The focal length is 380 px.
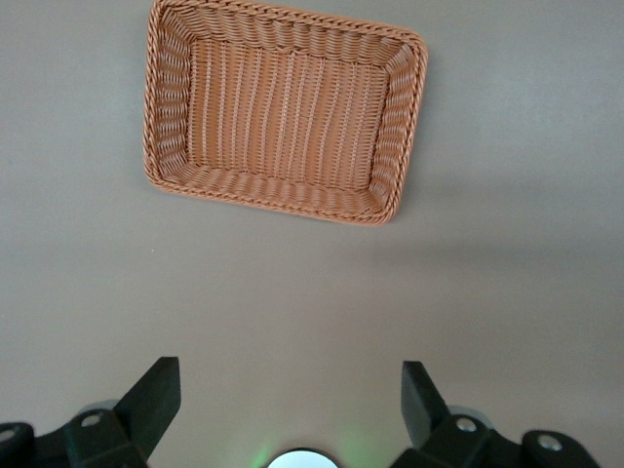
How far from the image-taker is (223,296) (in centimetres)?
59.8

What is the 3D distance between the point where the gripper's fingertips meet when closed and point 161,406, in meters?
0.054

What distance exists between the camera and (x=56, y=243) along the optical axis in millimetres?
587

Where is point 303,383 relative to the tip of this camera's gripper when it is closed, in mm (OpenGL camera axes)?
(-8, -180, -463)

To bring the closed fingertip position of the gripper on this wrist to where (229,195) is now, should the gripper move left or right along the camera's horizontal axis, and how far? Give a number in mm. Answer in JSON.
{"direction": "left", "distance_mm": 105}

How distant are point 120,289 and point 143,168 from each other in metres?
0.199

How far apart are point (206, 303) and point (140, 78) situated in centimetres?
34.4

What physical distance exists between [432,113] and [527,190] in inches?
7.05

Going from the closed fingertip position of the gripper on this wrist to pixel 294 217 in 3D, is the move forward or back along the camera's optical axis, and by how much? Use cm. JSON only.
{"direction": "forward", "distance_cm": 40.0}

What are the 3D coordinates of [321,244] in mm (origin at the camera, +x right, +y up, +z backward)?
(9, -9, -572)

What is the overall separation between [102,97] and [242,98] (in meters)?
0.201

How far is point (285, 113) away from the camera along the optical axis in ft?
1.730

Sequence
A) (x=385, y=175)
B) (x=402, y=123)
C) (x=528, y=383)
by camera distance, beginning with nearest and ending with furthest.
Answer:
(x=402, y=123) → (x=385, y=175) → (x=528, y=383)

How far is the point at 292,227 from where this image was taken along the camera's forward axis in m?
0.568

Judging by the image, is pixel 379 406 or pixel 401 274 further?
pixel 379 406

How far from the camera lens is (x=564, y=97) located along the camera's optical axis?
1.678 feet

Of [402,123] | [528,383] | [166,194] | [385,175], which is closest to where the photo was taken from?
[402,123]

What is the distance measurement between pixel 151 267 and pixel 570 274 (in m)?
0.645

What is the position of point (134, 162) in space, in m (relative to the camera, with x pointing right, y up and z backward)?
(-0.267, 0.112, -0.554)

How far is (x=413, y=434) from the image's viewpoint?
132 mm

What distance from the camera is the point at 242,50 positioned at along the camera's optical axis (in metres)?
0.510

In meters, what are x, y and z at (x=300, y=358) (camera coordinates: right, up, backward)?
(-0.023, -0.196, -0.617)

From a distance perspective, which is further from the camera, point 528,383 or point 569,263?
point 528,383

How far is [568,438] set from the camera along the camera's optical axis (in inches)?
3.83

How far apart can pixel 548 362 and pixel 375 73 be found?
0.522 meters

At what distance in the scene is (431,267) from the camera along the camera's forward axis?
0.573 meters

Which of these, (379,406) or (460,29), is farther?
(379,406)
